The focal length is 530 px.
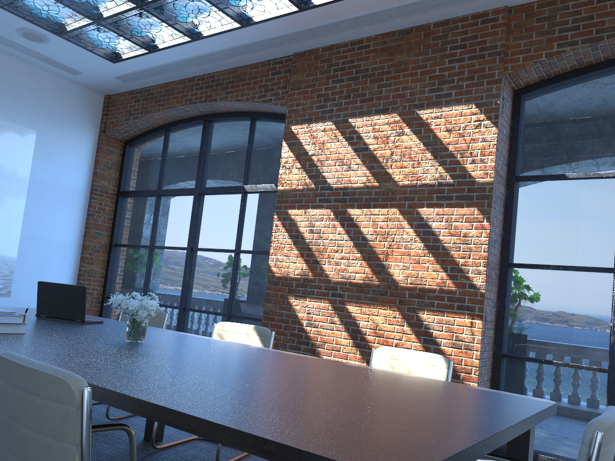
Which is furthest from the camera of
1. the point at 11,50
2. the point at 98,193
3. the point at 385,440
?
the point at 98,193

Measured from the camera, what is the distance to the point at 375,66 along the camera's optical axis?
553 centimetres

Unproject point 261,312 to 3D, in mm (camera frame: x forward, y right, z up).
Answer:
(6570, -567, -750)

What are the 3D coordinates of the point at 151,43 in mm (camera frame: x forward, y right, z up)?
(6396, -1880, 2504)

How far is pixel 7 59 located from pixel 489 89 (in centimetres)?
624

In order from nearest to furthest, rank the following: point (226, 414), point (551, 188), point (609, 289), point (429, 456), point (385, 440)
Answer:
point (429, 456) → point (385, 440) → point (226, 414) → point (609, 289) → point (551, 188)

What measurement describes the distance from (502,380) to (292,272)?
235 cm

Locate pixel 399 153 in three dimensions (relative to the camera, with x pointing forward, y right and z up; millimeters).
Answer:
(5231, 906, 961)

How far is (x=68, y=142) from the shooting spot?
25.9ft

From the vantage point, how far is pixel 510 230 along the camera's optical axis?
491cm

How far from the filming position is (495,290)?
484 centimetres

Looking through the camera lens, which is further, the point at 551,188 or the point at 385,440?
the point at 551,188

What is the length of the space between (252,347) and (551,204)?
304cm

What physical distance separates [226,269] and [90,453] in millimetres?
5727

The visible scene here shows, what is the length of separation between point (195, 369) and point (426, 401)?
3.30 ft

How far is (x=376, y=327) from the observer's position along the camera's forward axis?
512 centimetres

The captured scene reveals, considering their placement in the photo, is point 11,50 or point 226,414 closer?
point 226,414

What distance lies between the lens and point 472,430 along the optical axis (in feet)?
5.66

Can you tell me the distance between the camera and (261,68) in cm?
651

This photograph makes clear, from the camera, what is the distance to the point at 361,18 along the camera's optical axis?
5.29 meters

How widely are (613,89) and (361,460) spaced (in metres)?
4.66

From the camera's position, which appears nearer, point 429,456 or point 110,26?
point 429,456

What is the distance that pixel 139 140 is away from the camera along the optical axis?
8389 mm
